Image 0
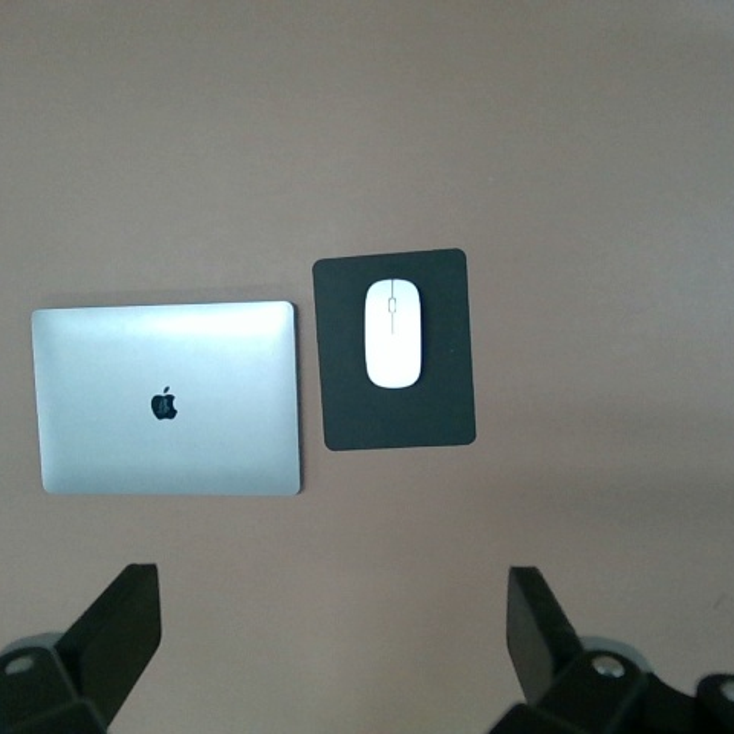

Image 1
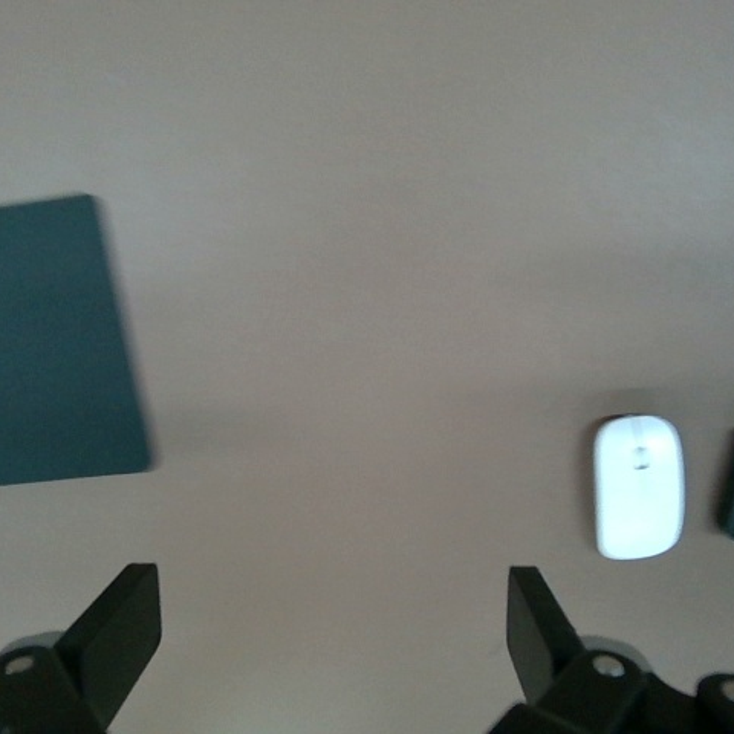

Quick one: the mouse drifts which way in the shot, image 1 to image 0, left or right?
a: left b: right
a: left

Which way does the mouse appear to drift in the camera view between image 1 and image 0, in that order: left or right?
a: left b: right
a: left

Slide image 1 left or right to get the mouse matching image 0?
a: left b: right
a: left

